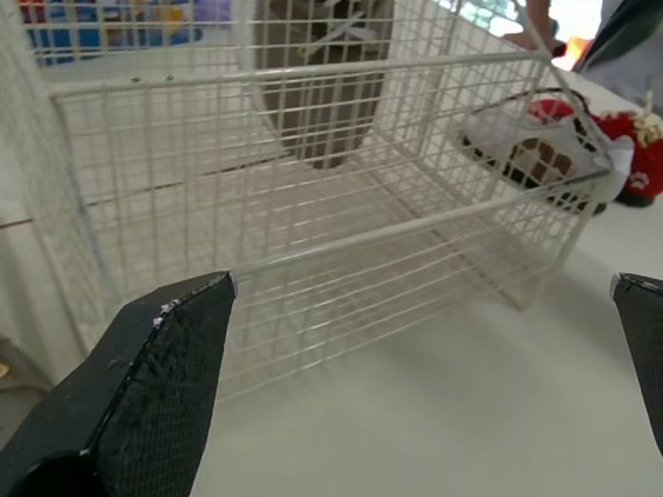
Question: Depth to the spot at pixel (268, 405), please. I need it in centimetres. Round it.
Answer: Roughly 27cm.

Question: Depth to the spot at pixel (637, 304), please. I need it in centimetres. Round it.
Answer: Roughly 9cm.

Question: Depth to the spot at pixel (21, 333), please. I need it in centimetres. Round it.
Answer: Roughly 28cm.

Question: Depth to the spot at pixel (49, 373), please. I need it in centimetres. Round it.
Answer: Roughly 27cm.

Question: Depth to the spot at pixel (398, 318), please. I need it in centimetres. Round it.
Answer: Roughly 32cm.

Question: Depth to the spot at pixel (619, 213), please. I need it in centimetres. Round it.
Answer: Roughly 47cm.

